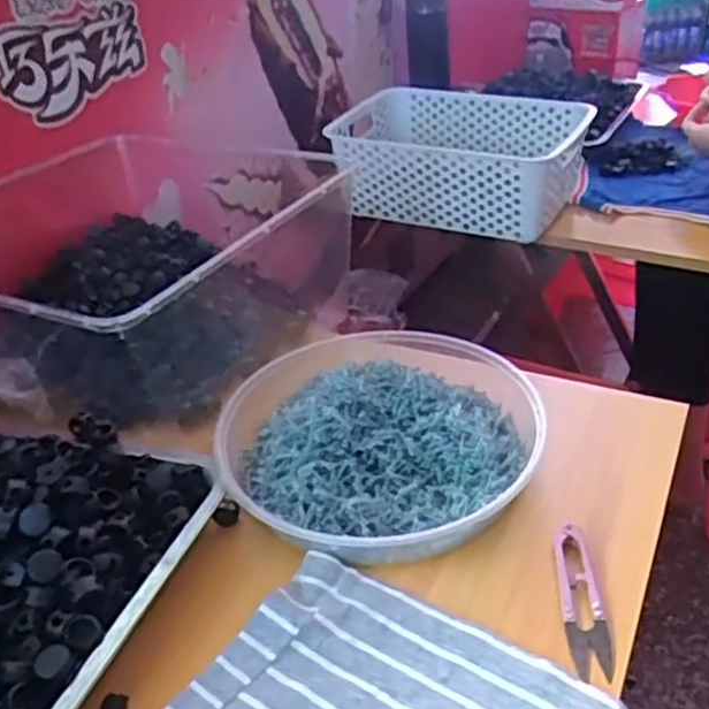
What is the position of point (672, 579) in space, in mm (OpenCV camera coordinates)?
(472, 334, 1066)

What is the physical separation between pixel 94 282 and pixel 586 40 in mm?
1520

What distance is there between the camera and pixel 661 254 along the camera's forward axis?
86.6cm

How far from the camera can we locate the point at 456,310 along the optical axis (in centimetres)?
162.0

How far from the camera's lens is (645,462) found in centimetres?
52.9

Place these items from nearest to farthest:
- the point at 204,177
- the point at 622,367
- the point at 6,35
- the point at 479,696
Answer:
1. the point at 479,696
2. the point at 6,35
3. the point at 204,177
4. the point at 622,367

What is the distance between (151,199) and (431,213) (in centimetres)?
33.4

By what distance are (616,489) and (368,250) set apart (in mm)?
1056

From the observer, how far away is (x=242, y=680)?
0.405 meters

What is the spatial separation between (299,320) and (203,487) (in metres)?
0.237

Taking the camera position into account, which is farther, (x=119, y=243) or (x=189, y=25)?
(x=189, y=25)

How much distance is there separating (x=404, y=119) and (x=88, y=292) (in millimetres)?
584

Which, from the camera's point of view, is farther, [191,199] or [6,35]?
[191,199]

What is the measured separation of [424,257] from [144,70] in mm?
805

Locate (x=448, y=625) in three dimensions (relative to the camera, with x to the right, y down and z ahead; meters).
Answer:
(0.054, 0.155, 0.419)

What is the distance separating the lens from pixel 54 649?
381 mm

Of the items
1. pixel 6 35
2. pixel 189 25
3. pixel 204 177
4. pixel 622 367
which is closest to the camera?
pixel 6 35

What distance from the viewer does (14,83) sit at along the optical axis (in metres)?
0.692

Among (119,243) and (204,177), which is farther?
(204,177)

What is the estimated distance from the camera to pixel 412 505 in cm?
47.8

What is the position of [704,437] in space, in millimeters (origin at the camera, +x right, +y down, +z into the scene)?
(569, 135, 1175)

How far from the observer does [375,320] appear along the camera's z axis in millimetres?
850

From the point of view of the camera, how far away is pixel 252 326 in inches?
26.34
